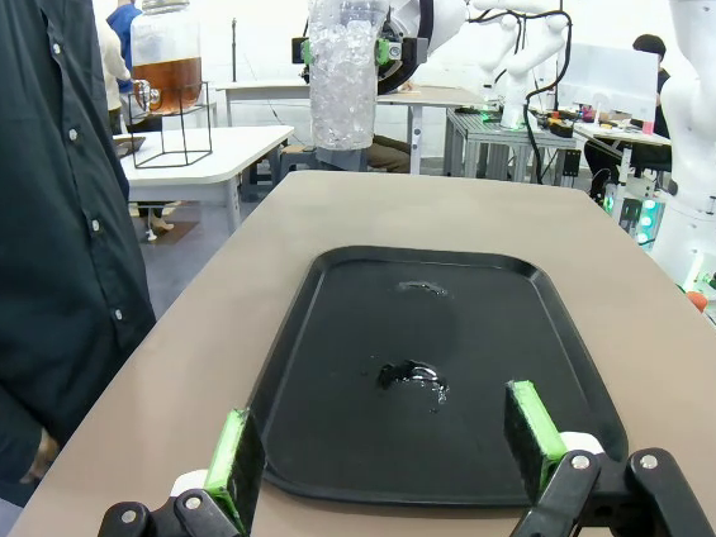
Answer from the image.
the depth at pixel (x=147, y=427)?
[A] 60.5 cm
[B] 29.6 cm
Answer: [B] 29.6 cm
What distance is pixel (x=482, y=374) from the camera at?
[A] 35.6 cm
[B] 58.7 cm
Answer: [A] 35.6 cm
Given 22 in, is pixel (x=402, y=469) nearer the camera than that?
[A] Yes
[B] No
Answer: [A] Yes
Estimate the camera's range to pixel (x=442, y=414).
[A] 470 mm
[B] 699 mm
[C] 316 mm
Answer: [C] 316 mm
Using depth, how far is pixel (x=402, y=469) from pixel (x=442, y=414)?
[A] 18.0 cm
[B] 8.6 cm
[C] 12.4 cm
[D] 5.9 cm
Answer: [D] 5.9 cm
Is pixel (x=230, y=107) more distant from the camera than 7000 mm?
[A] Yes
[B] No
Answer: [B] No
